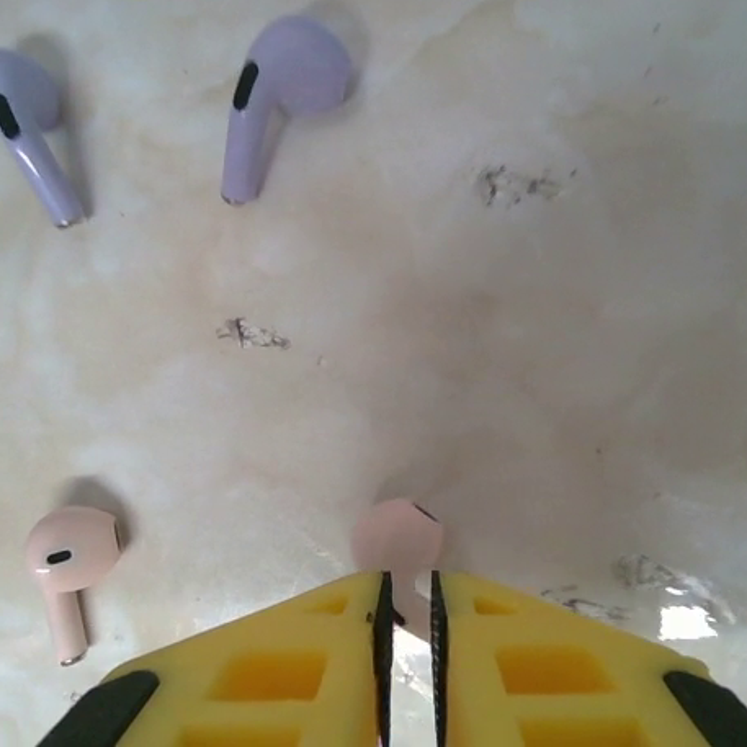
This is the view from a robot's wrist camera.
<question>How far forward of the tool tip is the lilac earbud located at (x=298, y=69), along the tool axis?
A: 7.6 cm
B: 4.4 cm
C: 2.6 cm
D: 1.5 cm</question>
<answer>B: 4.4 cm</answer>
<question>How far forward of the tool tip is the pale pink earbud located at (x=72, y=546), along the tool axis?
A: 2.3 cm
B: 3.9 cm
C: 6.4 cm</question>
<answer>A: 2.3 cm</answer>
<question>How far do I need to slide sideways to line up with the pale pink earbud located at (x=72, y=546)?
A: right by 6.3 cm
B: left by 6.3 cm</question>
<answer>B: left by 6.3 cm</answer>
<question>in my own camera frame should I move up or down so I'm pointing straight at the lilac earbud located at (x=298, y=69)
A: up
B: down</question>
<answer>A: up</answer>
